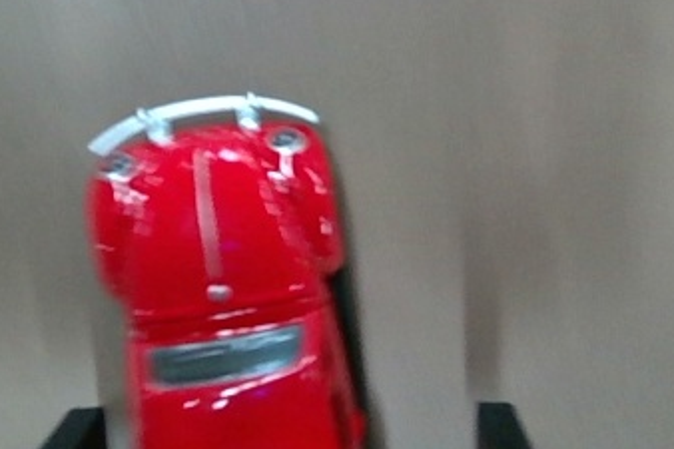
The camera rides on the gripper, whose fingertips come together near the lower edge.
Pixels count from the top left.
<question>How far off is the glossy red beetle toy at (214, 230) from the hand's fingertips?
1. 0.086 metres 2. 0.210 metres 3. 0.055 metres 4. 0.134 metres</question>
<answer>3. 0.055 metres</answer>
